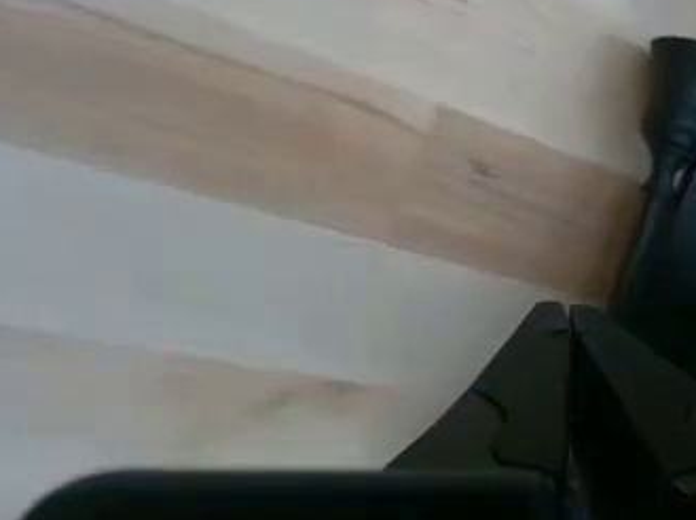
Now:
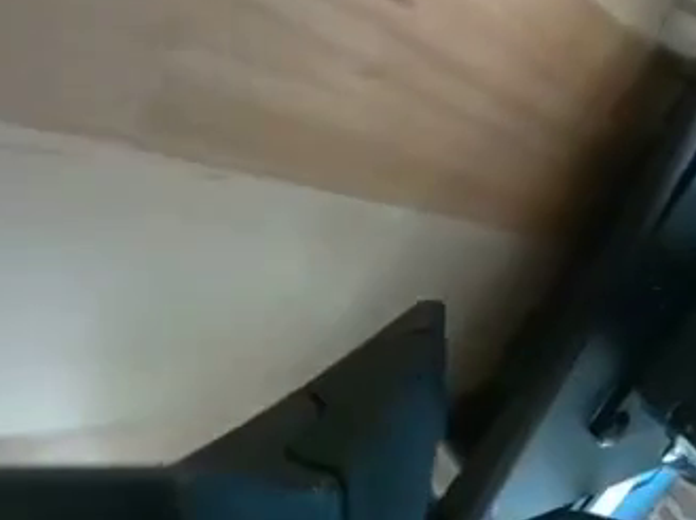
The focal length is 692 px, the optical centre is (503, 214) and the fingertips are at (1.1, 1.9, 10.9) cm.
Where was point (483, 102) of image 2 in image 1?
[544, 219]
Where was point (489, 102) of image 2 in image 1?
[548, 218]
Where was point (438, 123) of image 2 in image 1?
[518, 229]
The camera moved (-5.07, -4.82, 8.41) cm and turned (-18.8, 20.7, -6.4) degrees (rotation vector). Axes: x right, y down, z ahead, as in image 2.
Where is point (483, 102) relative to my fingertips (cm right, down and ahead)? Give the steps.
Same point in image 1: (544, 219)
Lens distortion: small
Corrected for the turn = (544, 219) rotated by (18.8, -20.7, 6.4) degrees = (294, -34)
Parallax in x = 294 − 483 = -189 px
Pixels from centre = 294 − 503 = -209 px
Depth = (focal length × move right − pixels from centre × move ahead) / parallax = (692 × (-5.07) − (-209) × 8.41) / (-189) = (-3508.44 − (-1757.69)) / (-189) = -1750.75 / (-189) = 9.3 cm
Right of the camera = (x − centre x) × depth / focal length = (483 − 503) × 9.3 / 692 = -0.3 cm
Down from the camera = (y − centre y) × depth / focal length = (102 − 214) × 9.3 / 692 = -1.5 cm
From the fingertips = (right, down, depth) − fingertips = (-0.3, -1.5, 9.3) − (1.1, 1.9, 10.9) = (-1.4, -3.4, -1.6) cm
Between the fingers? no
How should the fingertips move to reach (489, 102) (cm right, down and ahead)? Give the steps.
Same point in image 1: (548, 218)
Lens distortion: small
Corrected for the turn = (548, 218) rotated by (18.8, -20.7, 6.4) degrees = (298, -34)
Parallax in x = 298 − 489 = -191 px
Pixels from centre = 298 − 503 = -205 px
Depth = (focal length × move right − pixels from centre × move ahead) / parallax = (692 × (-5.07) − (-205) × 8.41) / (-191) = (-3508.44 − (-1724.05)) / (-191) = -1784.39 / (-191) = 9.3 cm
Right of the camera = (x − centre x) × depth / focal length = (489 − 503) × 9.3 / 692 = -0.2 cm
Down from the camera = (y − centre y) × depth / focal length = (102 − 214) × 9.3 / 692 = -1.5 cm
From the fingertips = (right, down, depth) − fingertips = (-0.2, -1.5, 9.3) − (1.1, 1.9, 10.9) = (-1.3, -3.4, -1.6) cm
Between the fingers? no
